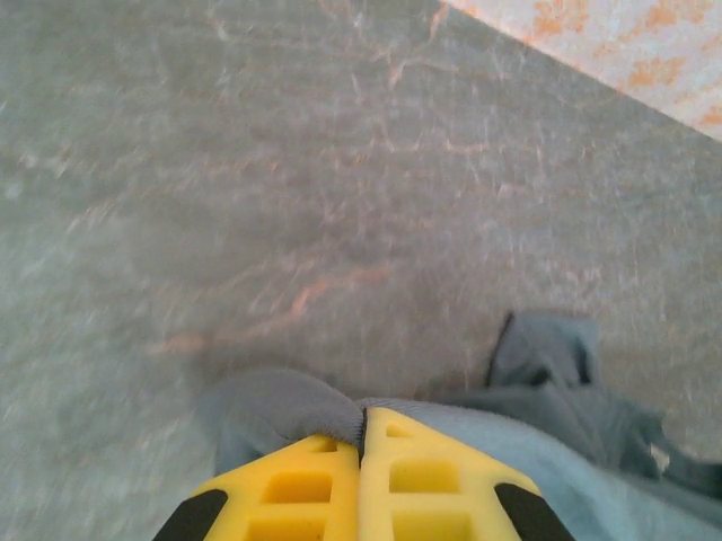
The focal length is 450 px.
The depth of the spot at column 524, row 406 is 0.358 m.
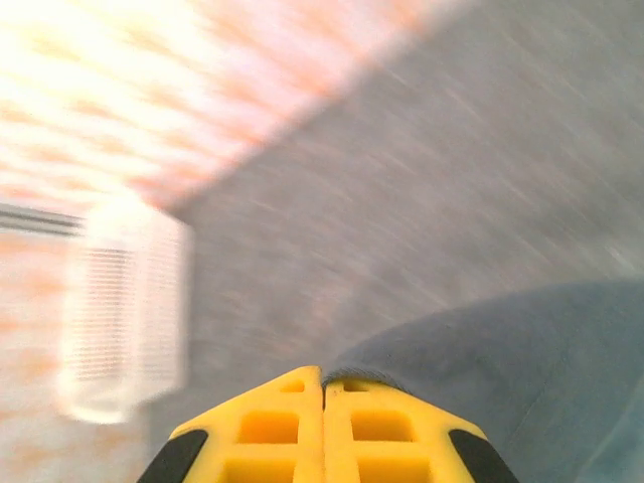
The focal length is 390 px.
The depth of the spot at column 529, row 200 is 0.341 m.
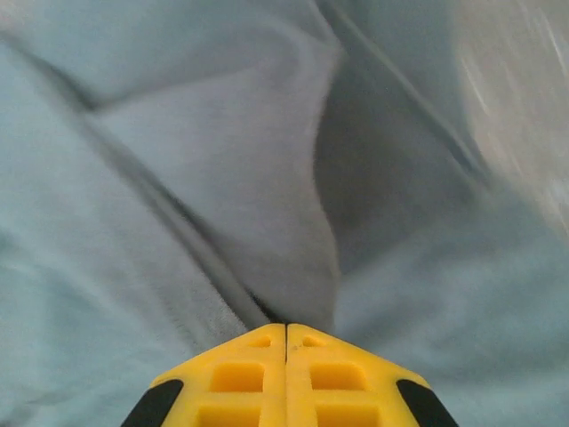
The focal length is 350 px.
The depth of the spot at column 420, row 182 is 0.125 m.
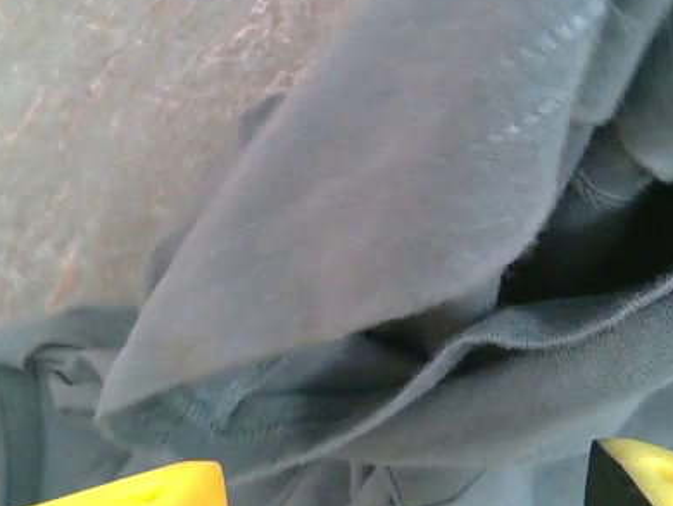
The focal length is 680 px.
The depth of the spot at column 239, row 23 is 0.513 m.
